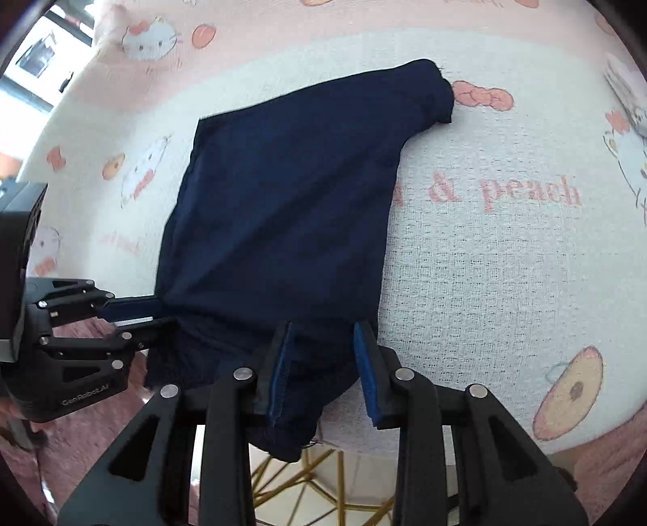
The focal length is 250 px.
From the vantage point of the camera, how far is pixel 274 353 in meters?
0.091

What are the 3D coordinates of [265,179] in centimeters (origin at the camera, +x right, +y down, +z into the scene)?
(-4.2, -6.5, 16.9)

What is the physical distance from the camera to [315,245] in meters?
0.150

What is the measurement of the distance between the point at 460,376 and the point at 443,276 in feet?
0.199

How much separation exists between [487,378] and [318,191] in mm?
160

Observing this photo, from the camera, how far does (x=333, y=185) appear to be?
0.153 m

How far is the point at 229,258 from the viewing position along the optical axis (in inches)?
6.46

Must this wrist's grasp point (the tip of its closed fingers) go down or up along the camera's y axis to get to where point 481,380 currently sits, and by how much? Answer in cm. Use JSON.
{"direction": "down", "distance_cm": 3.0}

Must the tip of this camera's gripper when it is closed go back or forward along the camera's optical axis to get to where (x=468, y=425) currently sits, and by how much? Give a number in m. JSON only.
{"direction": "back", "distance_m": 0.073}

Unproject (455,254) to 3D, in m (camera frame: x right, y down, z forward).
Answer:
(0.078, -0.009, 0.132)

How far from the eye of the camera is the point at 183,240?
17.9 centimetres

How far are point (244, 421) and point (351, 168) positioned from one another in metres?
0.149

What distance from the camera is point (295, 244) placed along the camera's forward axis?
0.504ft

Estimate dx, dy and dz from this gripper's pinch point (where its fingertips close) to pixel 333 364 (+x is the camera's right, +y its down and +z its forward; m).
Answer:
(0.005, 0.016, 0.001)

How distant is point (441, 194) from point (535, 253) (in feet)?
0.271

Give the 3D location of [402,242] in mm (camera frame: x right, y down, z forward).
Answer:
(46, -16, 140)

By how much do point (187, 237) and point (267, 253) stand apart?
7.8cm

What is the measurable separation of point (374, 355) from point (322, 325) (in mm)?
53

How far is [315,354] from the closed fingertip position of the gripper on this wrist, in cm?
1.1

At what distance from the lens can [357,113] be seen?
0.156 m

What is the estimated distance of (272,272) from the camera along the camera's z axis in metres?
0.156

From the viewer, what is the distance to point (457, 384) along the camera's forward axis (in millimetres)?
120
